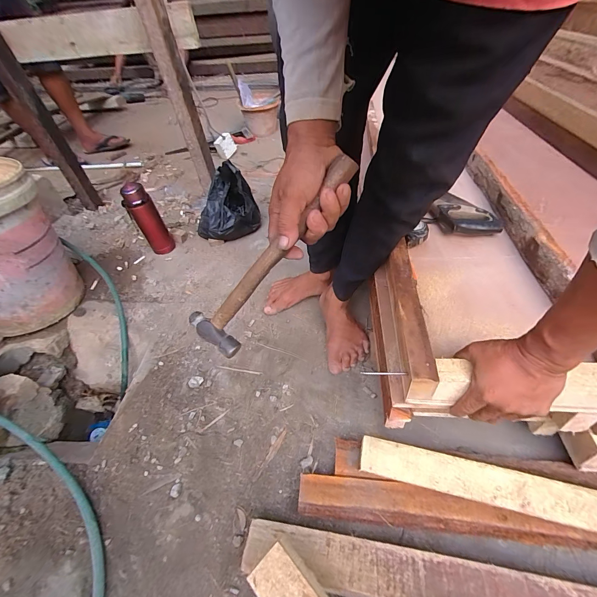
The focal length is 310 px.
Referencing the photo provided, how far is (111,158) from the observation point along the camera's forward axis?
5.467 ft

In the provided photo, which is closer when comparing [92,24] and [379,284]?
[379,284]

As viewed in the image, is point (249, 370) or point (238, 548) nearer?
point (238, 548)

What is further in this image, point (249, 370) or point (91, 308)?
point (91, 308)

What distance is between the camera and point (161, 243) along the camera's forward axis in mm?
1036

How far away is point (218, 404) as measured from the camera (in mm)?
675

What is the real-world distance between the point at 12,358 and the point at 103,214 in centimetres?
70.7

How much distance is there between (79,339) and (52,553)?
1.714ft

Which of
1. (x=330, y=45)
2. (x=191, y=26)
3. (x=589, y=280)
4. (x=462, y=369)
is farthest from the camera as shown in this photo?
(x=191, y=26)

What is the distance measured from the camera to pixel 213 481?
57.3cm

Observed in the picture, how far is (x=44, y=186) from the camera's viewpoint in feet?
3.884

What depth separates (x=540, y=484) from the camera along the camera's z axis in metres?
0.462

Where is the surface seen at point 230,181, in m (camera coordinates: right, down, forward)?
(-0.238, -0.406, 1.066)

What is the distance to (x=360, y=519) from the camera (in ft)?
1.624

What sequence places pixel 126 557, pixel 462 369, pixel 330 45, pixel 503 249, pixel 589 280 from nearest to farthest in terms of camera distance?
pixel 589 280, pixel 330 45, pixel 462 369, pixel 126 557, pixel 503 249

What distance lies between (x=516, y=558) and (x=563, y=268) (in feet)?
1.549

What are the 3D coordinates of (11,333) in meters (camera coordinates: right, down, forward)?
(-0.776, 0.096, 0.828)

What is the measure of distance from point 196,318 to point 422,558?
472 mm

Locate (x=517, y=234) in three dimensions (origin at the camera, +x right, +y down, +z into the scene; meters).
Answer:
(0.467, -0.138, 0.655)

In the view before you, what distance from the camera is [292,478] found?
56.7cm

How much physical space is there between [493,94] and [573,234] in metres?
0.728

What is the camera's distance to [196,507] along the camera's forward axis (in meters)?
0.545

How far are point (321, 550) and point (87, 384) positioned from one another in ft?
2.626
